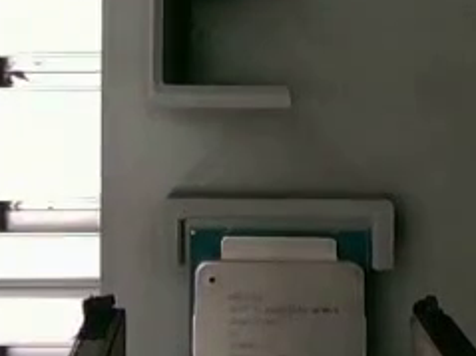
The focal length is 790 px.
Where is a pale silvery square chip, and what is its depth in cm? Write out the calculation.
Pixel: (277, 327)
Edge pixels: (194, 338), (365, 338)
Apparent size = 365 - 194 = 171 px
Actual size ≈ 4.2 cm
Distance = focal length · actual size / apparent size = 790 · 4.2 / 171 = 19.4 cm
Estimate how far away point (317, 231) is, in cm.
19.8
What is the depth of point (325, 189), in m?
0.210
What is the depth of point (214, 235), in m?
0.199
